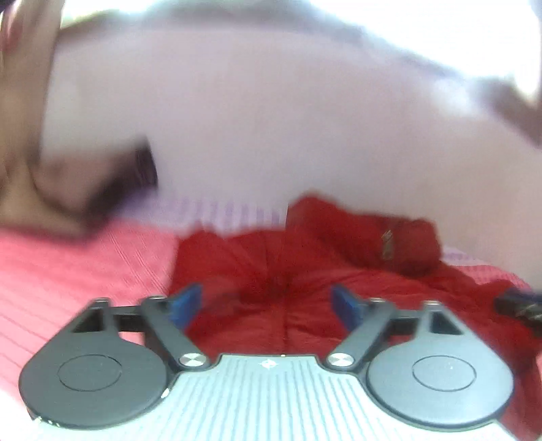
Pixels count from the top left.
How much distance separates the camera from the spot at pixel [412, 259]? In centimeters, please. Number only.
30.4
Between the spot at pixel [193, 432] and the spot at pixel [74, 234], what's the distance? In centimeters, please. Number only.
34.1
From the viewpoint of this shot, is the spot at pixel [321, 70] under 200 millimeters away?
No.
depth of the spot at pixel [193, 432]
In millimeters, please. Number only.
34
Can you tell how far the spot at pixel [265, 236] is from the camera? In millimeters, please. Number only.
290
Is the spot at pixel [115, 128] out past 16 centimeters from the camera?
Yes.
